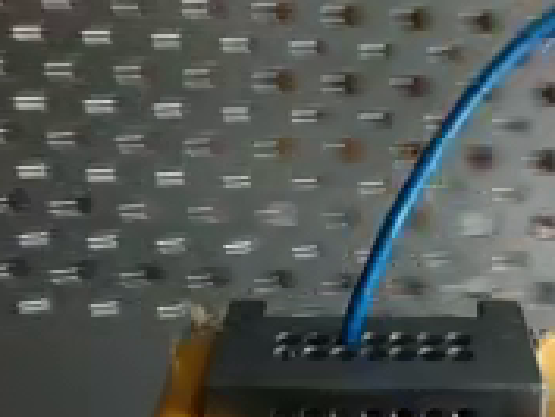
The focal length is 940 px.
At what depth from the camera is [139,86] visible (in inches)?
11.07

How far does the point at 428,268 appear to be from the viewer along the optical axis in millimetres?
277

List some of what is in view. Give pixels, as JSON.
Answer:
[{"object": "blue cable", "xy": [475, 105]}, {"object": "connector", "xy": [374, 362]}]

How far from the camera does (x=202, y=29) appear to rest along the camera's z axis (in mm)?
279

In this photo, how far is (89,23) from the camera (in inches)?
11.08

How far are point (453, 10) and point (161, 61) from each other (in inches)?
3.39

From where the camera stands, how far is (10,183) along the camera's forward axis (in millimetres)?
285

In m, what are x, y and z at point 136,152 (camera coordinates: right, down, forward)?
(-0.041, -0.016, 0.282)

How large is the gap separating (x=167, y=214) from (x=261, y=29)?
61 millimetres

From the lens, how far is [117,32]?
0.28m

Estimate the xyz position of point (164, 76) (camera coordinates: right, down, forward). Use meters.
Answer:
(-0.033, -0.038, 0.280)

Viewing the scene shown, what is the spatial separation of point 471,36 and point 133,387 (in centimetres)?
14.4

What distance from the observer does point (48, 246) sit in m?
0.29

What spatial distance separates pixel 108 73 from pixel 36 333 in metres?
0.08

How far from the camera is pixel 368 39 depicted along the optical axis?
0.28 meters
